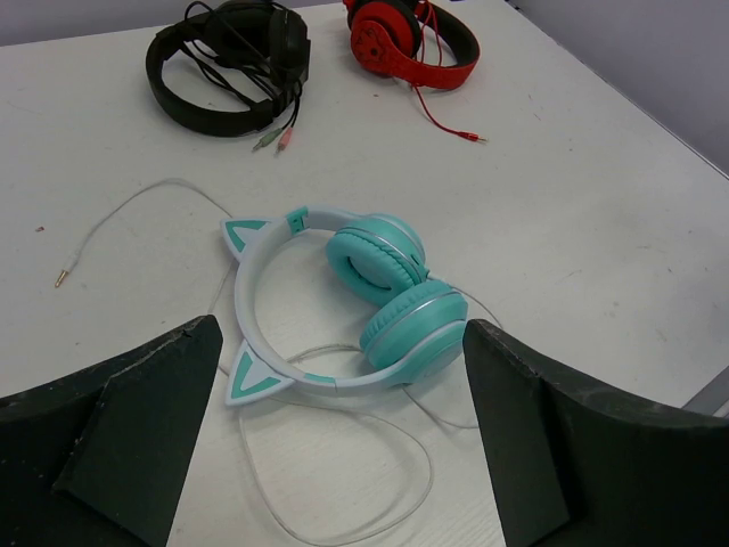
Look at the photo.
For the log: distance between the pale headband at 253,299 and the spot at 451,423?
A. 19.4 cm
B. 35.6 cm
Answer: A. 19.4 cm
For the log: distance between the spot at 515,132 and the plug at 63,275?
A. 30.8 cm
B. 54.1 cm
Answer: B. 54.1 cm
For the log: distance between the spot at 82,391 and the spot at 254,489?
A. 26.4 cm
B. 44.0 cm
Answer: A. 26.4 cm
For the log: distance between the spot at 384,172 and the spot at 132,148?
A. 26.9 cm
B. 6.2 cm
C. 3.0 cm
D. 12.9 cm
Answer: A. 26.9 cm
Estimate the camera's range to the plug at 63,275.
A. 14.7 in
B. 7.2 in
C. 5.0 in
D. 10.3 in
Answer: A. 14.7 in
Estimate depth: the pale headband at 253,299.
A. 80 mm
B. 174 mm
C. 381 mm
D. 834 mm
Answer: C. 381 mm
